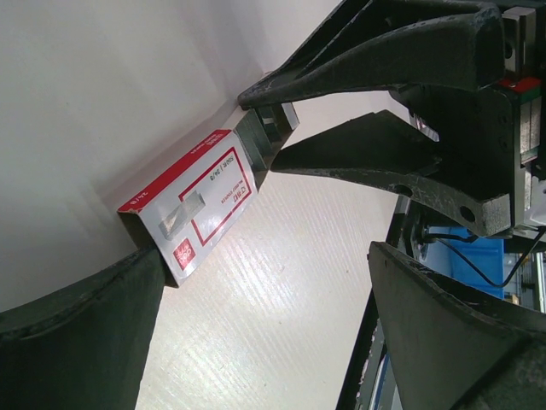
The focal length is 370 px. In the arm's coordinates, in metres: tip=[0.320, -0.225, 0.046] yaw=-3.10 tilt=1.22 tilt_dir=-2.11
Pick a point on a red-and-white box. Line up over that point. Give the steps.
Red-and-white box: at (189, 205)
Spot straight below the gripper: (210, 247)
Gap right in the image ≈ -0.013 m
Gap up in the image ≈ 0.019 m
Image right, in the arm's axes = (cos(yaw), sin(yaw)) = (cos(-3.10), sin(-3.10)) = (-0.999, -0.042)
Image up, in the arm's axes = (-sin(yaw), cos(yaw)) = (0.042, -0.999)
Move = gap right × image right + gap up × image up = -0.013 × (-0.999, -0.042) + 0.019 × (0.042, -0.999) = (0.014, -0.018) m
Goal = tip + move = (0.320, -0.225) + (0.014, -0.018) = (0.334, -0.243) m
Length of the move = √(0.014² + (-0.018)²) = 0.023 m
Lined up before the move (within 0.02 m)? 0.023 ≥ 0.02, so no
